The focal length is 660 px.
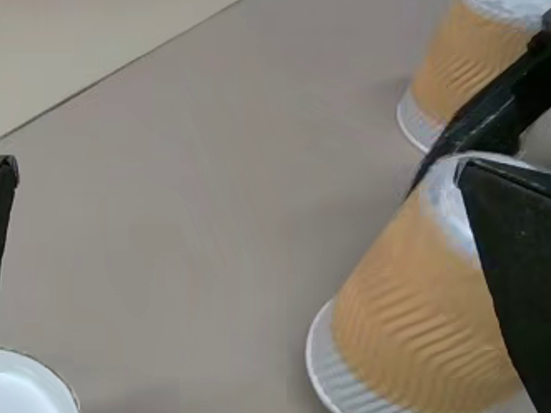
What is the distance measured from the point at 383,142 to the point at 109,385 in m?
0.194

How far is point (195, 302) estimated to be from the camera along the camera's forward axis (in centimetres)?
27.1

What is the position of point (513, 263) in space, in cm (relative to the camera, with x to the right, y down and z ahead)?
(3.2, 0.8, 9.6)

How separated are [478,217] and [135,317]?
0.183m

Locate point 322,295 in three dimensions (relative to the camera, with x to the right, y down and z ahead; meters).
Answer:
(0.019, 0.036, 0.281)

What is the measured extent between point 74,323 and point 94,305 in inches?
0.45

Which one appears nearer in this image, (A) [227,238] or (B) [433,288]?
(B) [433,288]

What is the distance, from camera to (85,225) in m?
0.290

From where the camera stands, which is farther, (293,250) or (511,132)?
(293,250)

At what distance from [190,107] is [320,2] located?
155 mm

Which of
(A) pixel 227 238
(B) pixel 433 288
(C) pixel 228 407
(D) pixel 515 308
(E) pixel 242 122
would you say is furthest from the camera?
(E) pixel 242 122

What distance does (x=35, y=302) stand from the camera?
258mm

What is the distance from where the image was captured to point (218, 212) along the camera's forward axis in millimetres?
307

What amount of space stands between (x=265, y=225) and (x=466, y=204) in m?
0.200

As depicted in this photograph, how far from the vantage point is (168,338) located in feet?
0.842

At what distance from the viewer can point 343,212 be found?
31.6cm

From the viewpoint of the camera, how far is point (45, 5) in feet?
1.341

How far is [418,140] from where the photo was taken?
35.9 centimetres

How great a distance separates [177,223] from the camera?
29.9cm

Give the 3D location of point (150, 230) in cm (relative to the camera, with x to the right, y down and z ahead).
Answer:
(-5.6, 1.1, 29.3)

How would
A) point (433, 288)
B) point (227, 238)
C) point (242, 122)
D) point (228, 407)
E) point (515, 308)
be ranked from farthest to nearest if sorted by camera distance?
point (242, 122) > point (227, 238) > point (228, 407) > point (433, 288) > point (515, 308)

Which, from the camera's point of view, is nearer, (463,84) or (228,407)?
(228,407)

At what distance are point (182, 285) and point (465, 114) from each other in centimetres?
12.9
